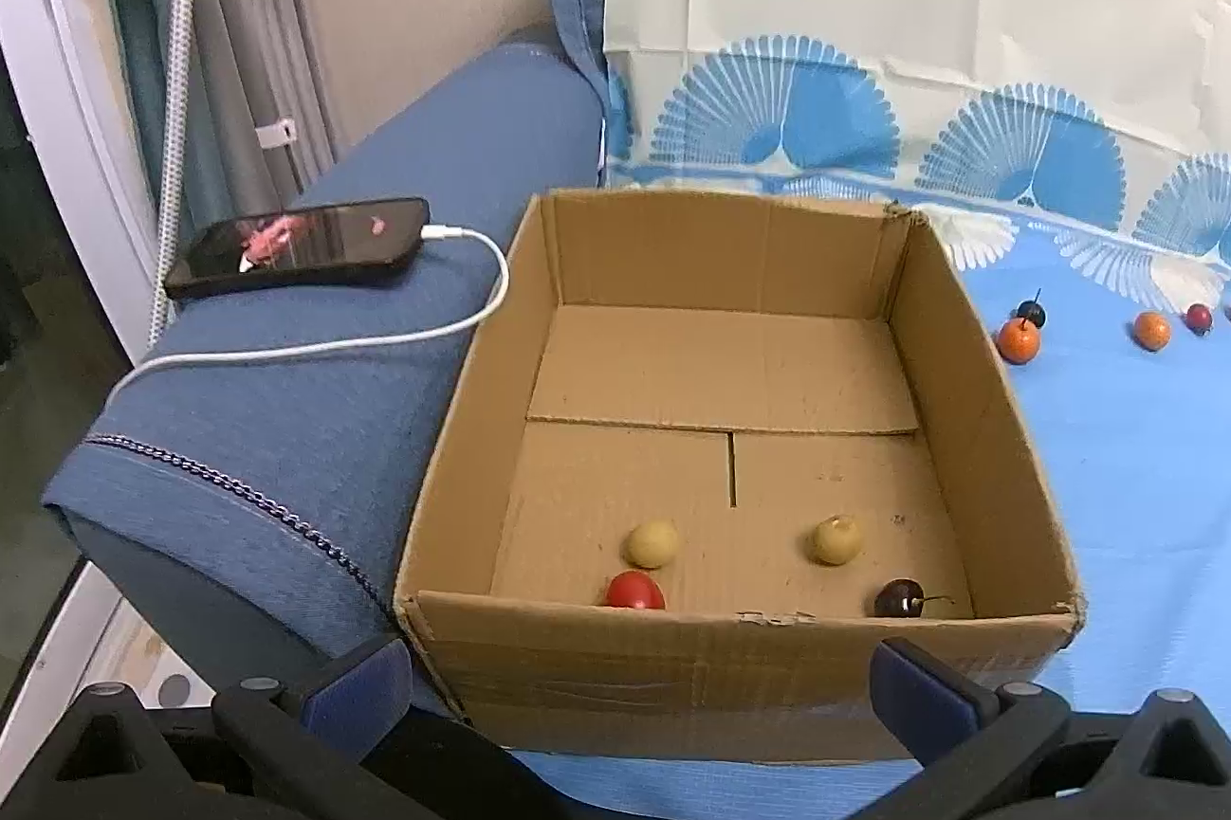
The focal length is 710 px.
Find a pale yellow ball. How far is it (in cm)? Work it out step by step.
Position in the image: (652, 543)
Edge pixels: (621, 551), (679, 540)
Apparent size = sqrt((679 - 621)^2 + (551 - 540)^2) = 59 px
Physical size ≈ 3.2 cm
Depth = focal length * physical size / apparent size = 710 * 3.2 / 59 = 38.5 cm
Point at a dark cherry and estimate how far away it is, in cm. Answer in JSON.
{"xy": [897, 598], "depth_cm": 34.6}
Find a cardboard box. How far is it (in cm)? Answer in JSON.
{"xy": [741, 646], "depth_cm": 26.0}
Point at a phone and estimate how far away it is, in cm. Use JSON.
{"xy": [300, 245], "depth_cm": 35.8}
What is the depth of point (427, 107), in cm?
55.5
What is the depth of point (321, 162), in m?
0.925
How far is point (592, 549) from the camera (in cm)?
39.9
